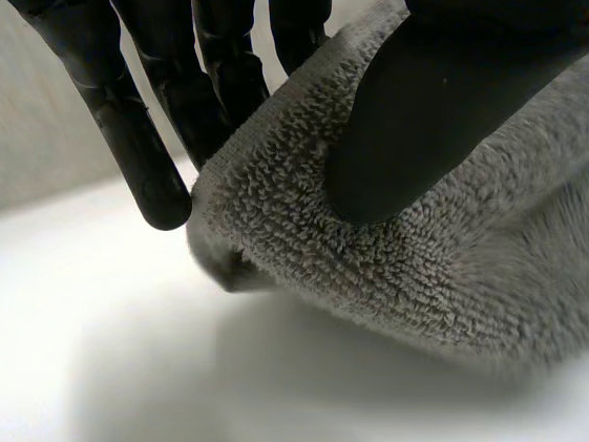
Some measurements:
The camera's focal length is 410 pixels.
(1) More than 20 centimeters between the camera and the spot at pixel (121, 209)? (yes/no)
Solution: Yes
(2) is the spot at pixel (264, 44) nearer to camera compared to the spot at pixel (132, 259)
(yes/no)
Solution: No
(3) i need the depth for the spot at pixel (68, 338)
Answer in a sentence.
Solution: The distance from the camera to the spot at pixel (68, 338) is 29.5 centimeters.
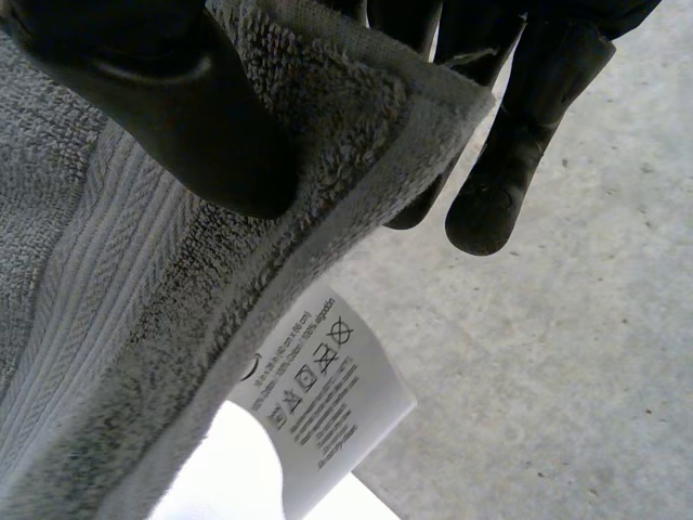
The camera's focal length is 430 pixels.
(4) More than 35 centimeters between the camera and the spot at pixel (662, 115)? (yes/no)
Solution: Yes
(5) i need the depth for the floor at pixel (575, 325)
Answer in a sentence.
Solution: The distance from the camera to the floor at pixel (575, 325) is 63.0 centimeters.
